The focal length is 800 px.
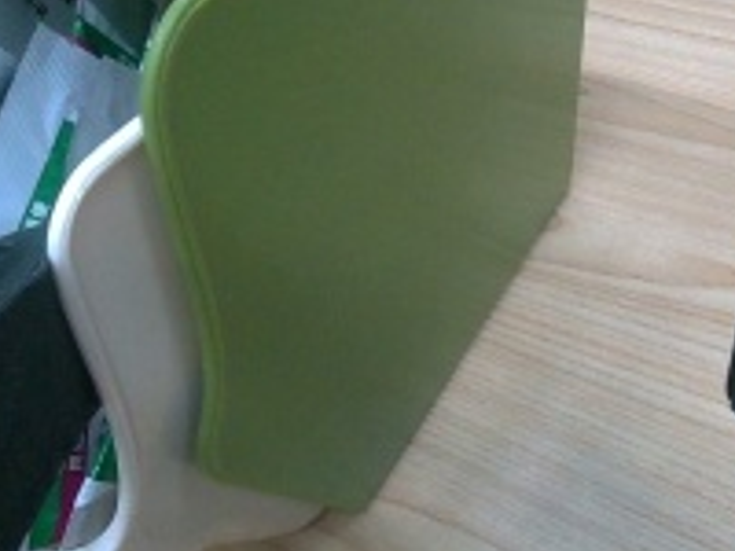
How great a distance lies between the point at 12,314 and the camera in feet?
0.231

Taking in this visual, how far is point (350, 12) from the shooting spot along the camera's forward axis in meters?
0.107

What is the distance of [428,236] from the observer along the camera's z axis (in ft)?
0.512

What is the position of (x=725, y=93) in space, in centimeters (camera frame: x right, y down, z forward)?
(11.8, -6.0, 26.4)

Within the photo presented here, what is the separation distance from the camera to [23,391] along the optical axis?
7.3 cm

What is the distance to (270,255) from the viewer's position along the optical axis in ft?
0.361

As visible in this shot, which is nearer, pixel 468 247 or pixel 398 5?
pixel 398 5

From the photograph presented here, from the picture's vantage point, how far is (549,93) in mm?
193

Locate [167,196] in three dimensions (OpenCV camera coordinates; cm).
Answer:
(-2.1, -0.8, 8.1)

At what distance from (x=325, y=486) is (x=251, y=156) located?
0.255 ft

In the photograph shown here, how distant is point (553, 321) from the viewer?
209mm

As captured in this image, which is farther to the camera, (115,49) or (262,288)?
(115,49)

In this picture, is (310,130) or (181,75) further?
(310,130)

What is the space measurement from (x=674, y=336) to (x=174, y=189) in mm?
156

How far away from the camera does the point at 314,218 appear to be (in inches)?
4.61

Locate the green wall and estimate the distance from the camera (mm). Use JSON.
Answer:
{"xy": [384, 159], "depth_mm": 130}

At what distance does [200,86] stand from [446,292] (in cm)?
9.9

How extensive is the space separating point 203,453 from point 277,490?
0.128 ft
